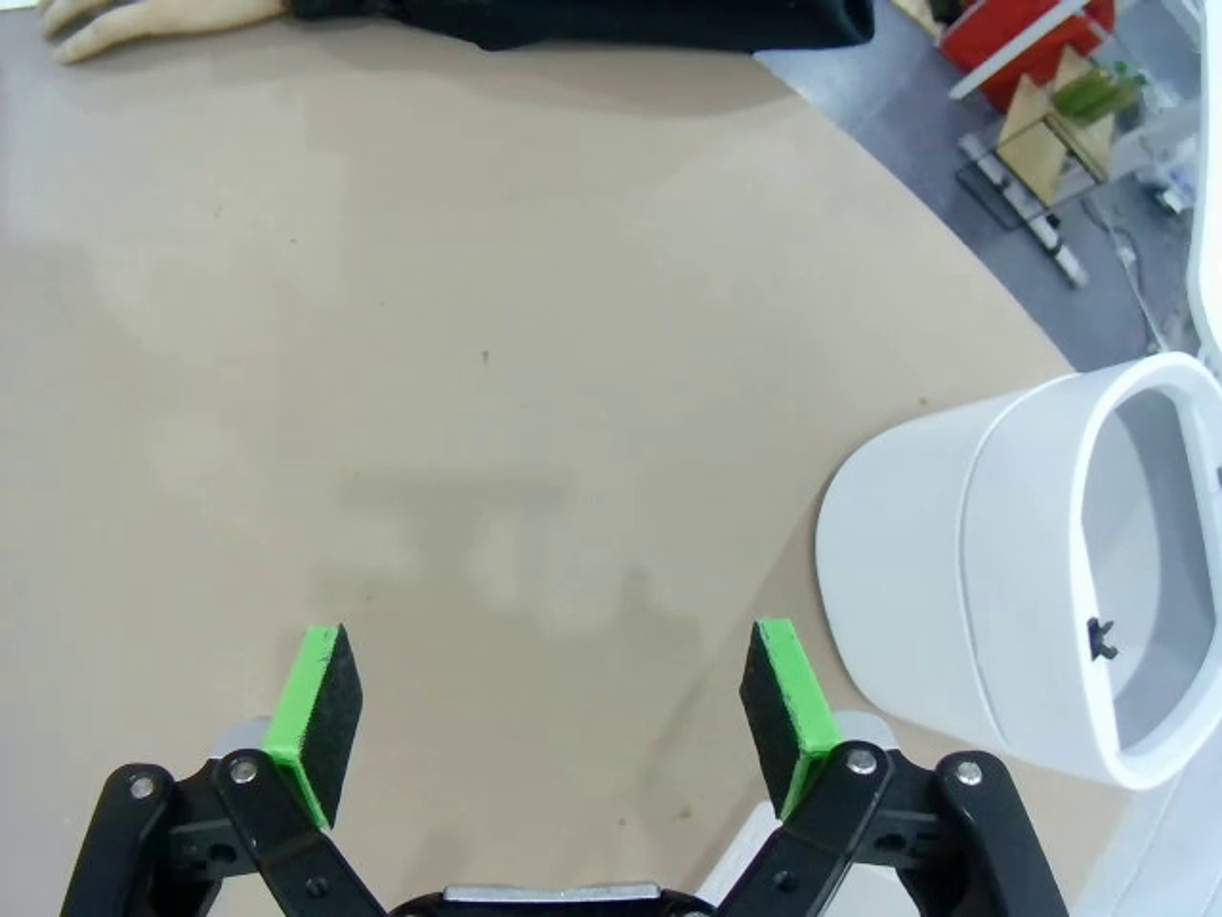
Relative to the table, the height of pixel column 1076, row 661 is 13 centimeters.
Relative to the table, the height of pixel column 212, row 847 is 15 centimeters.
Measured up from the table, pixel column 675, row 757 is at 0 centimeters.
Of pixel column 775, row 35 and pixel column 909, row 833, pixel column 909, row 833 is higher.
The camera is 25 centimeters above the table.
